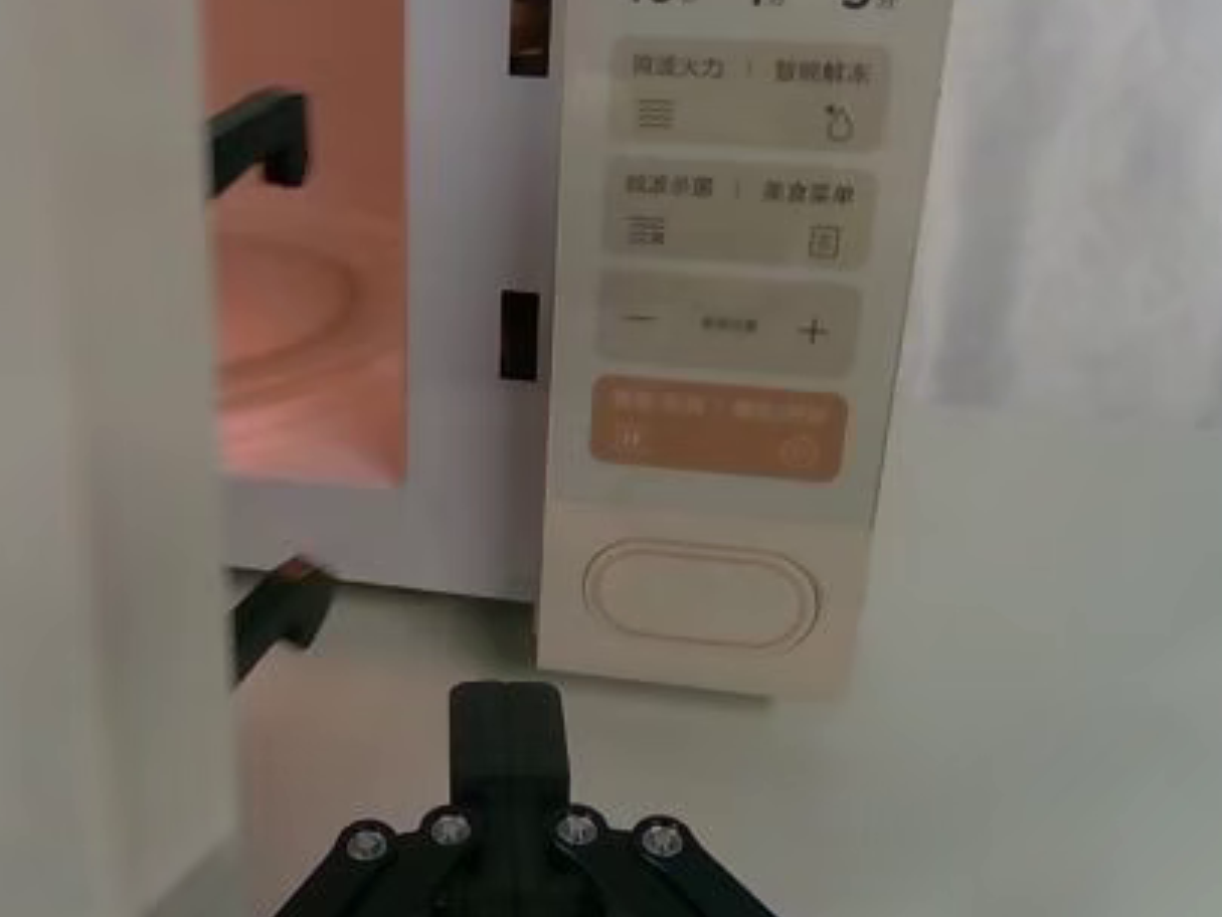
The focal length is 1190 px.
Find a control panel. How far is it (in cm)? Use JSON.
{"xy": [701, 595], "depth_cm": 29.5}
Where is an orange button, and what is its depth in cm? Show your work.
Position in the image: (713, 432)
Endpoints: (594, 417), (843, 439)
Size in the image = √((843 − 594)² + (439 − 417)²) = 250 px
True size ≈ 5.7 cm
Depth = focal length × true size / size in the image = 1190 × 5.7 / 250 = 27.1 cm
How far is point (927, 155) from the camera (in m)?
0.249
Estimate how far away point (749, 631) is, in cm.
29.6
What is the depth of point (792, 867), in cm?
26.8
